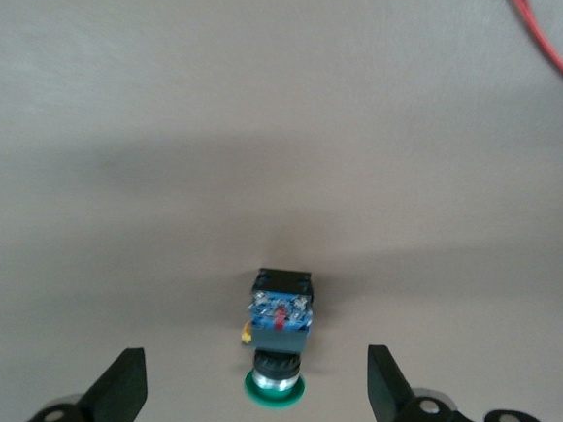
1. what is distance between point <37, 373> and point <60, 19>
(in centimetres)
The distance is about 24.2 centimetres.
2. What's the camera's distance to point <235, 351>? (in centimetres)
The depth is 25.6 centimetres.
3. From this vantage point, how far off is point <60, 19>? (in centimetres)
Approximately 19.7 centimetres.
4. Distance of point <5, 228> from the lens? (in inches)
Looks like 9.4 inches.
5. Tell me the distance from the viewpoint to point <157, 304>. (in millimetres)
Its depth is about 248 millimetres.
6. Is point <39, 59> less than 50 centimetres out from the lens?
yep
